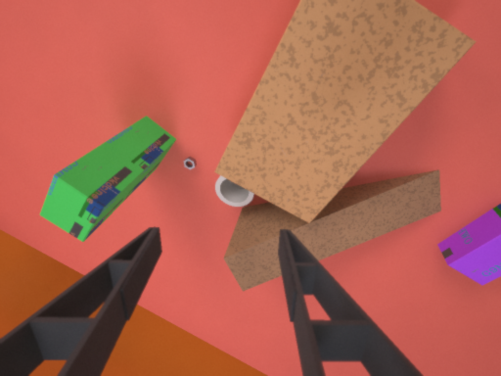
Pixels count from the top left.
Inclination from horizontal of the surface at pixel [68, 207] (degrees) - 0°
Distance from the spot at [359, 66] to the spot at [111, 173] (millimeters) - 155 millimeters
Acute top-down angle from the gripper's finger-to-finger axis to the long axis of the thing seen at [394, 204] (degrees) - 23°
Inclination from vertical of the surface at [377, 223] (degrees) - 68°
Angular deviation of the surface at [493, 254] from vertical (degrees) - 90°
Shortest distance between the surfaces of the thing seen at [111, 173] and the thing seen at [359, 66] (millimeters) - 48 millimeters
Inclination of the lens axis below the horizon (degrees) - 54°
